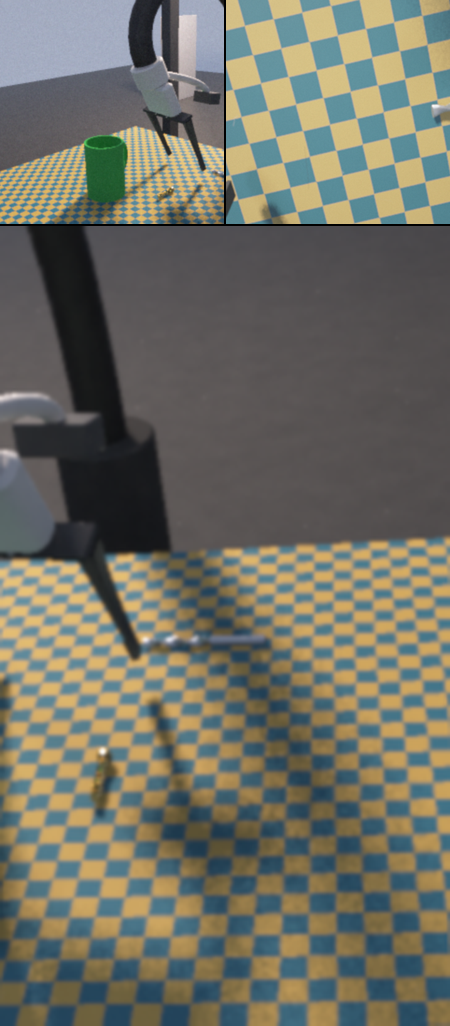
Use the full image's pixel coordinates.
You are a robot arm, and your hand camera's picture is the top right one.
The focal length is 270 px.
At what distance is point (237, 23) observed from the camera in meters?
0.12

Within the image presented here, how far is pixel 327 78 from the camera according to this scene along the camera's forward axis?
0.421 feet

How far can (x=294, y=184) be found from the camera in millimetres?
138

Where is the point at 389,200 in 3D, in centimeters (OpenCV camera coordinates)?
(2.7, 4.6, 13.9)

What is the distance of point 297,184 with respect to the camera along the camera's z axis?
138 mm

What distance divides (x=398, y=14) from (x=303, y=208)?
108 mm

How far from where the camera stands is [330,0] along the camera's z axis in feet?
0.40

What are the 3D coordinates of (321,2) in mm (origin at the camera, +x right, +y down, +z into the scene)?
(-8, -51, 123)

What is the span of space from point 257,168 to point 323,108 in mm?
45

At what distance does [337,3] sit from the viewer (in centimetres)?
12.3

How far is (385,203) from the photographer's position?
5.48 inches

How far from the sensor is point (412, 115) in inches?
5.17

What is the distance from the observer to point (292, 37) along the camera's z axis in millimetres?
125

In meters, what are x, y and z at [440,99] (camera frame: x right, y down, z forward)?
(0.051, -0.006, 0.130)
